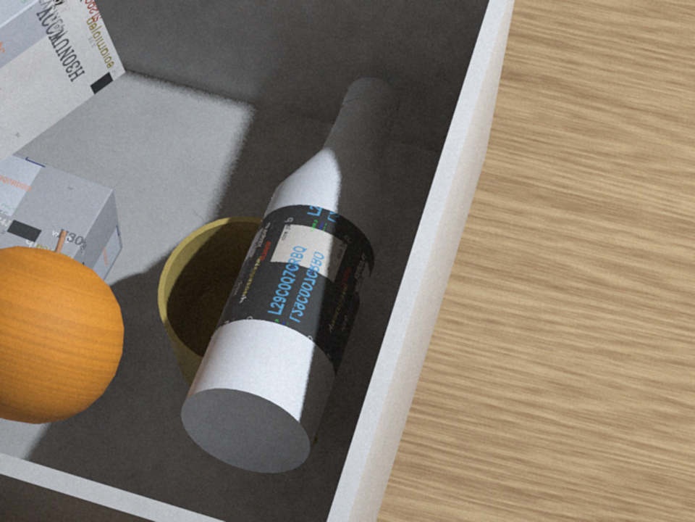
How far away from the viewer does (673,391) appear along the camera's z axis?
0.814m

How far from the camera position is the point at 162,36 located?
0.838m

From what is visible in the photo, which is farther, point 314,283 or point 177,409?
point 177,409

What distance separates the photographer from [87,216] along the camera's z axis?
0.708 metres

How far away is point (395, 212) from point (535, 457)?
164 mm

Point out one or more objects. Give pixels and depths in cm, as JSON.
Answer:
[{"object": "bottle", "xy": [296, 297], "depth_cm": 65.9}]

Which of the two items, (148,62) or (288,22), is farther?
(148,62)

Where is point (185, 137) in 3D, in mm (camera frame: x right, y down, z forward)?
(-97, -74, 872)

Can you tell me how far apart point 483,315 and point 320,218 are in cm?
17.4

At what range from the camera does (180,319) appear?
2.664 feet

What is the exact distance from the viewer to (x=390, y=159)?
86.6 cm

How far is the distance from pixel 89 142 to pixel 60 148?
0.018 metres

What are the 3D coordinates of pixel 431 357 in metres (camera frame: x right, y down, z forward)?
(0.048, 0.054, 0.823)

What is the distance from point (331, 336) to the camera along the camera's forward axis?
2.171ft

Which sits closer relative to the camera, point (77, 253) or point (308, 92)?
point (77, 253)

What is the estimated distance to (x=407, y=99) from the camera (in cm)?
81.9

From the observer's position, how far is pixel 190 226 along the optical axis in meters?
0.850

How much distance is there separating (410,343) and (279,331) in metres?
0.059
